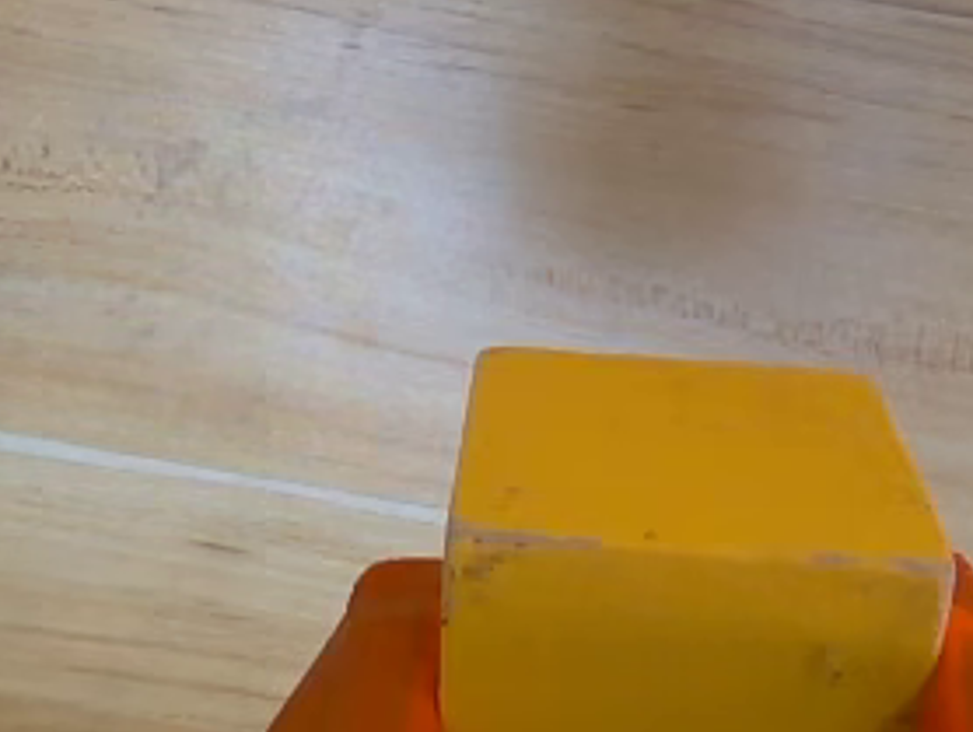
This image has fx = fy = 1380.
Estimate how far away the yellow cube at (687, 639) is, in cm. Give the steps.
Physical size ≈ 4.1 cm
Opposite edges: (446, 623), (931, 656)
Size in the image = √((931 − 446)² + (656 − 623)²) = 486 px
Depth = focal length × physical size / size in the image = 1380 × 4.1 / 486 = 11.6 cm
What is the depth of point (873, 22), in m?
0.203
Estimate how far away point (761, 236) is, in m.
0.218
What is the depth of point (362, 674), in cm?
12.1
